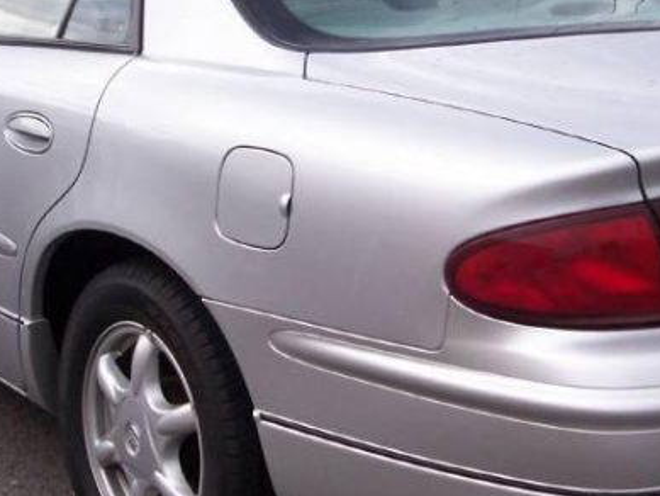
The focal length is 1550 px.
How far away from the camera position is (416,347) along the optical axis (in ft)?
8.77

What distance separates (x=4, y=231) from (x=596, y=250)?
1598 mm

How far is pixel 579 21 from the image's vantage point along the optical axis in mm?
3518

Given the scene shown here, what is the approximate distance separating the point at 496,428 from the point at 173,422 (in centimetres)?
85

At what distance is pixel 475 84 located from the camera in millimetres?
2985

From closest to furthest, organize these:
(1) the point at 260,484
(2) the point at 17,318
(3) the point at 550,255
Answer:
1. (3) the point at 550,255
2. (1) the point at 260,484
3. (2) the point at 17,318

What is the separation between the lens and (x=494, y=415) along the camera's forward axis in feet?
8.50

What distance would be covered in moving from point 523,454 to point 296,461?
50 cm

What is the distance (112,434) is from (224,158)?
0.74m

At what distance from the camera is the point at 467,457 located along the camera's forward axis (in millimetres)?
2639

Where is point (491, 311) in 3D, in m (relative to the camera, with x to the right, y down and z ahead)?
(0.27, 0.11, 2.61)

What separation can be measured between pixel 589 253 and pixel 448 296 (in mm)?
246

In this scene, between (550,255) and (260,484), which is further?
(260,484)

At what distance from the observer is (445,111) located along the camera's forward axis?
284cm

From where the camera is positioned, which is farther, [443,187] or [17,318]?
[17,318]

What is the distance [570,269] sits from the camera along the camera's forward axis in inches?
102

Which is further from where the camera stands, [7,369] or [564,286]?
[7,369]

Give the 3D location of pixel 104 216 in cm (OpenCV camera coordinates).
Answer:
(-47, -7, 326)

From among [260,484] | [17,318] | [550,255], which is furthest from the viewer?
[17,318]

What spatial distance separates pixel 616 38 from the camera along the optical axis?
3405 mm

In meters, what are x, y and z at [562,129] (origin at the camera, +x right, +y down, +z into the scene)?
(0.41, -0.21, 2.71)

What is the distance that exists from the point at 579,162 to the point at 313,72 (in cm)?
70

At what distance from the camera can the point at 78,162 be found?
3381 mm
